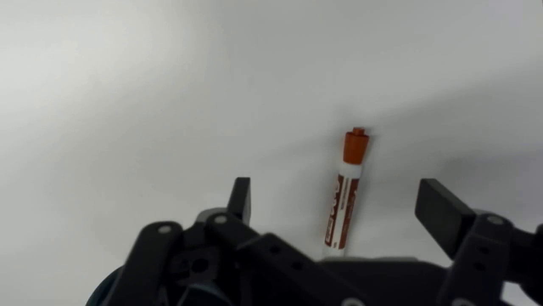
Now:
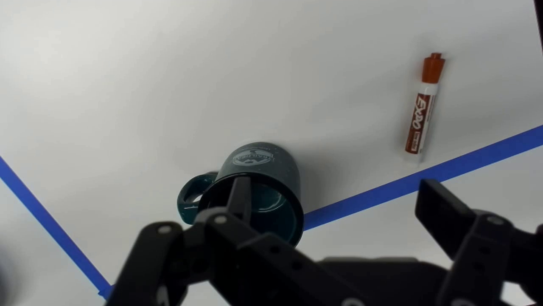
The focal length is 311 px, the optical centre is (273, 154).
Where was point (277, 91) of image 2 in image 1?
[241, 168]
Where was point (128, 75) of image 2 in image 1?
[49, 130]
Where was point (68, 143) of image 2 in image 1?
out of view
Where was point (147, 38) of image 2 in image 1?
[80, 87]
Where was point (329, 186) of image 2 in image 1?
hidden
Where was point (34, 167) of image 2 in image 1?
out of view
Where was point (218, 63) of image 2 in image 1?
[169, 128]
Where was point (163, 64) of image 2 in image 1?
[97, 121]
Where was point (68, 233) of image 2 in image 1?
out of view
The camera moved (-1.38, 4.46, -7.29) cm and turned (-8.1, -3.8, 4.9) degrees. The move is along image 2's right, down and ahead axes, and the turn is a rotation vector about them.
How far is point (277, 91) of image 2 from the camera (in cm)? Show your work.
Same point in image 1: (241, 168)
Lens distortion: small
Corrected for the turn = (241, 168) rotated by (8.1, 3.8, -4.9) degrees = (261, 126)
Disparity in y = 126 - 91 = 35 px
Pixels from centre = 126 - 154 = -28 px
Depth = (focal length * move down - pixels from centre * move ahead) / disparity = (311 * 4.46 - (-28) * (-7.29)) / 35 = (1387.06 - 204.12) / 35 = 1182.94 / 35 = 33.8 cm
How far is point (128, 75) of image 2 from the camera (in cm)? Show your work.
Same point in image 1: (49, 130)
Lens distortion: small
Corrected for the turn = (49, 130) rotated by (8.1, 3.8, -4.9) degrees = (73, 105)
Disparity in x = 73 - 128 = -55 px
Pixels from centre = 73 - 273 = -200 px
Depth = (focal length * move right - pixels from centre * move ahead) / disparity = (311 * (-1.38) - (-200) * (-7.29)) / (-55) = (-429.18 - 1458) / (-55) = -1887.18 / (-55) = 34.3 cm
